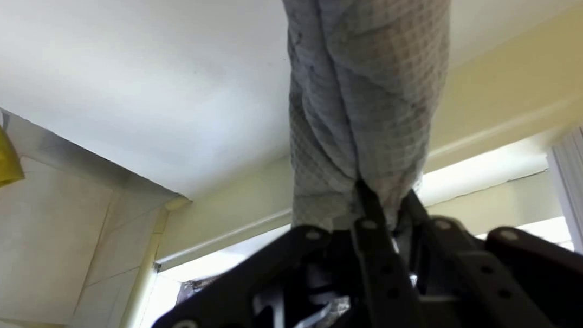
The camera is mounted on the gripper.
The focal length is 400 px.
Camera-to-pale painted wall cabinet seen at (138, 85) range? A rough figure will do.
Answer: 41 cm
Range to the surface at (453, 284)? A rough figure will do.
Answer: 10 cm
Assess if the grey quilted fabric oven mitt seen at (371, 79) is at a larger distance from the camera than the surface at (129, 159).
Answer: No
Depth estimate for the surface at (169, 150), please. A rough figure will do.
Answer: 51 cm
Give me the direct distance from the pale painted wall cabinet seen at (138, 85) to the surface at (568, 5). A rough figure will do.
Answer: 38 cm
Which one is deeper in the image, the surface at (164, 133) or the surface at (568, 5)?
Answer: The surface at (164, 133)
The surface at (581, 243) is less than 9.6 cm from camera, true?
Answer: No
Estimate the distance between the camera and the surface at (480, 129). A rough figure will do.
Answer: 29 cm
